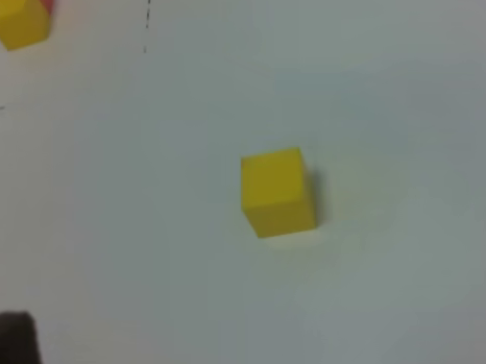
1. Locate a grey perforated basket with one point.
No grey perforated basket in this image.
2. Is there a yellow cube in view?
Yep.
